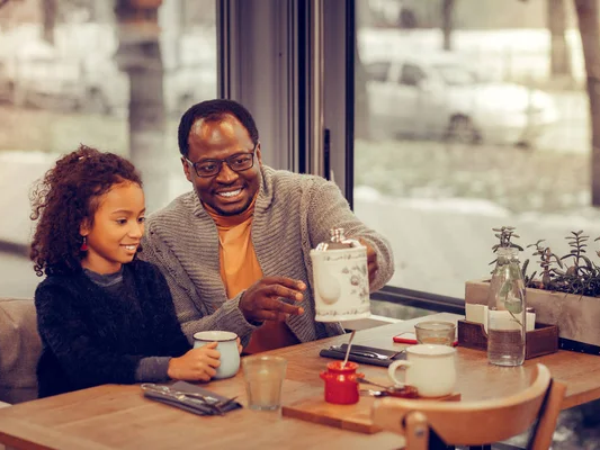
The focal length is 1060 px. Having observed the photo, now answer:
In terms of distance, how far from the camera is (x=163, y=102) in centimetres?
409

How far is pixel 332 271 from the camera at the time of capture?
209 centimetres

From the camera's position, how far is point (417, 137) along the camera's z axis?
13.0ft

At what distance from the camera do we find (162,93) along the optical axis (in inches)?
161

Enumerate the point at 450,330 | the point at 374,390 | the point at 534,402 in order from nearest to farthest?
the point at 534,402
the point at 374,390
the point at 450,330

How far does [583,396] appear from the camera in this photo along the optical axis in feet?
7.60

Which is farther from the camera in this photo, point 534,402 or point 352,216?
point 352,216

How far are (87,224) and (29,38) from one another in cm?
123

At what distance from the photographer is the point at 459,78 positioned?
381 centimetres

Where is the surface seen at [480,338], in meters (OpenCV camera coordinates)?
(0.46, 0.29, 2.71)

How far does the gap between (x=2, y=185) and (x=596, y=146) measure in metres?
1.95

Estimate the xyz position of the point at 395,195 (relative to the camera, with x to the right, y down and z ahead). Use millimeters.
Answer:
(364, -113, 4036)

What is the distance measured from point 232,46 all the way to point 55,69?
82 centimetres

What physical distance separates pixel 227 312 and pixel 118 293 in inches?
11.0

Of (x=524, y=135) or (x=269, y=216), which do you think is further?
(x=524, y=135)

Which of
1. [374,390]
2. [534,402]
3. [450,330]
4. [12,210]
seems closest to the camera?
[534,402]

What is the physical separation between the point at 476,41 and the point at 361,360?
5.26 ft

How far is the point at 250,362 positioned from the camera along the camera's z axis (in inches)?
85.1

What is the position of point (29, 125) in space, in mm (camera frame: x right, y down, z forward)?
(-918, -338, 3594)

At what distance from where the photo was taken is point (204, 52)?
4203 mm

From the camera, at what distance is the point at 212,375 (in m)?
2.35

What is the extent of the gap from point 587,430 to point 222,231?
1512mm

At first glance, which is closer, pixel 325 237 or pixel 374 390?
pixel 374 390
